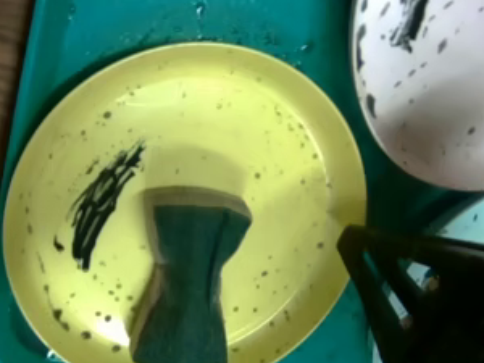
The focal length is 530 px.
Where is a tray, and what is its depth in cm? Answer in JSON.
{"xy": [112, 10], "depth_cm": 23.2}
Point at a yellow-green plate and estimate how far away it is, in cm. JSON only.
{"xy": [241, 129], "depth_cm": 26.3}
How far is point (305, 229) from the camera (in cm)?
29.4
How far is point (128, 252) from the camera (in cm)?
27.6
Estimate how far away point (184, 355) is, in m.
0.266
